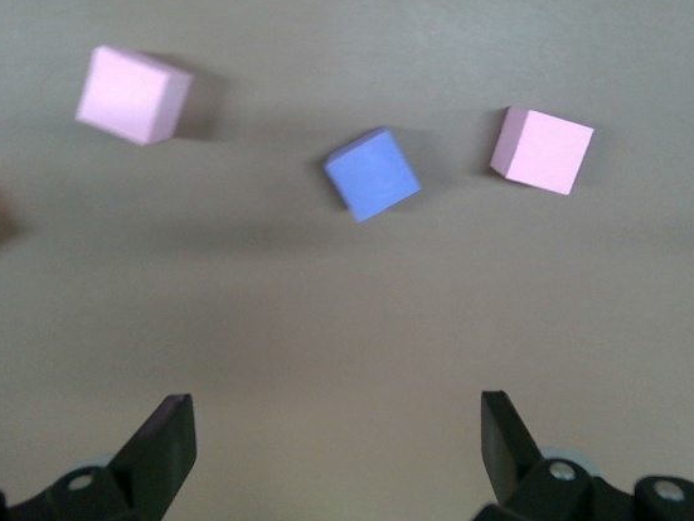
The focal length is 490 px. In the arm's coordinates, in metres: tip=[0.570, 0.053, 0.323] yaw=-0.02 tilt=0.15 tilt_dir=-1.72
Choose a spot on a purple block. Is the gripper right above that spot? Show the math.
Purple block: pixel (372, 173)
Going straight down, the gripper lands at: (362, 206)
Error right in the picture ≈ 0.008 m
Error up in the picture ≈ 0.029 m
Picture right, in the arm's axes = (cos(yaw), sin(yaw)) = (cos(-0.02), sin(-0.02)) = (1.000, -0.020)
Picture up, in the arm's axes = (-sin(yaw), cos(yaw)) = (0.020, 1.000)
Move = error right × picture right + error up × picture up = 0.008 × (1.000, -0.020) + 0.029 × (0.020, 1.000) = (0.009, 0.029) m
Goal = tip + move = (0.570, 0.053) + (0.009, 0.029) = (0.579, 0.082) m
Length of the move = √(0.009² + 0.029²) = 0.030 m
Lined up (within 0.02 m)? 0.030 ≥ 0.02, so no
